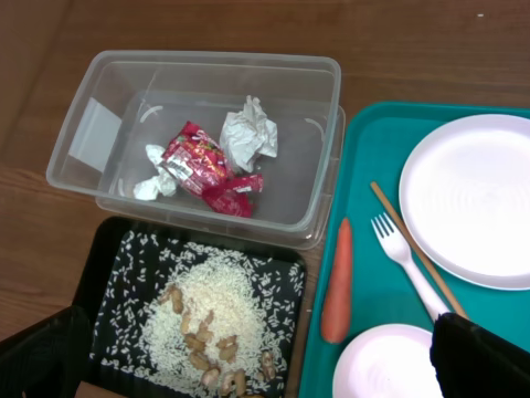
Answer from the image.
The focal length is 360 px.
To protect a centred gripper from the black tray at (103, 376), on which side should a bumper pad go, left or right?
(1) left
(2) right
(1)
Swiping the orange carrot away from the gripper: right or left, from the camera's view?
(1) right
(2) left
(1)
